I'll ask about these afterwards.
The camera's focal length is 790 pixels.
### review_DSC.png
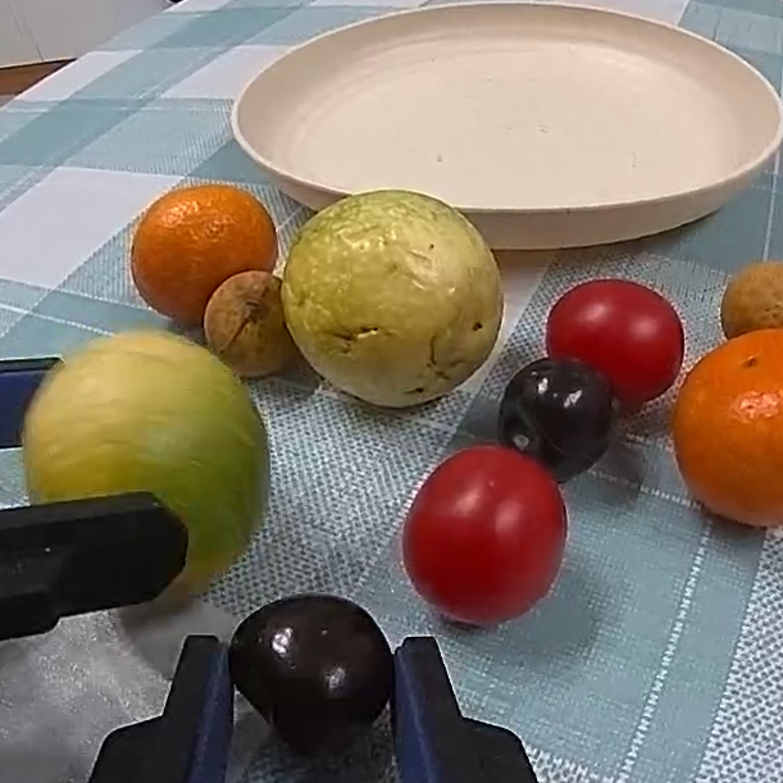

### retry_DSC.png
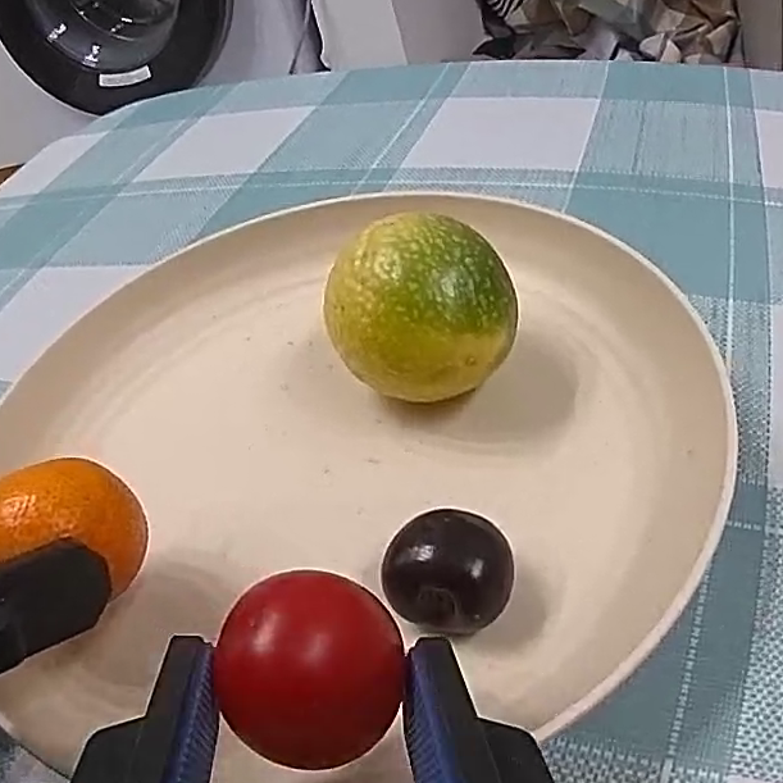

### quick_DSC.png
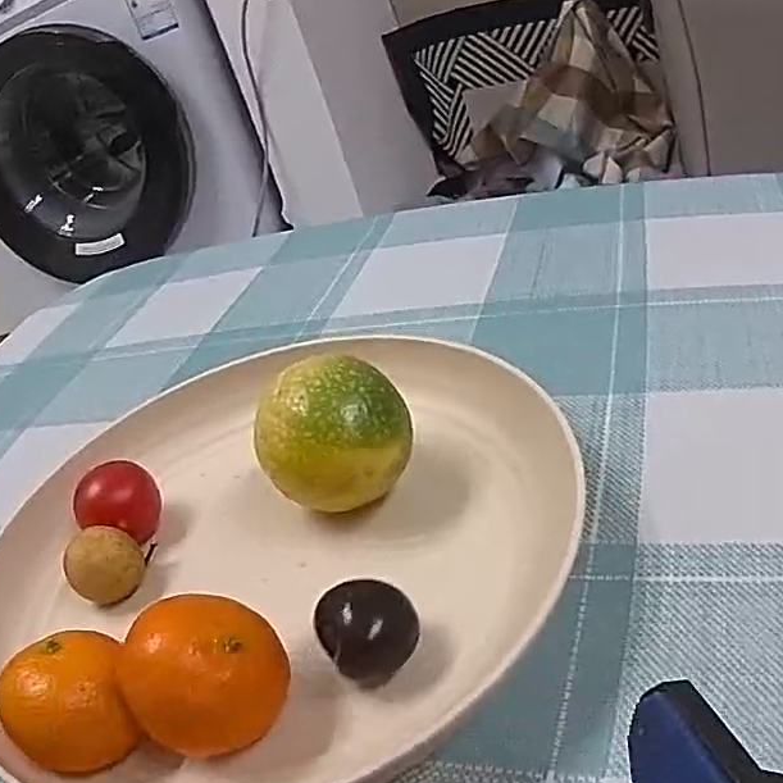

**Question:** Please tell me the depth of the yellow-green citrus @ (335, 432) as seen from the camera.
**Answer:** 22.0 centimeters

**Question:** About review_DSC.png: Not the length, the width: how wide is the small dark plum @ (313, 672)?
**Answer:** 2.2 centimeters

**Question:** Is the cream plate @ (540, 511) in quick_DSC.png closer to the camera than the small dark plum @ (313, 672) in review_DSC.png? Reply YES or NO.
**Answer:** NO

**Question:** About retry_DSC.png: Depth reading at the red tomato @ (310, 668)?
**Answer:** 10.4 centimeters

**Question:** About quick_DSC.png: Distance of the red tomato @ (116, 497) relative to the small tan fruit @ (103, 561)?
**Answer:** 2.8 centimeters

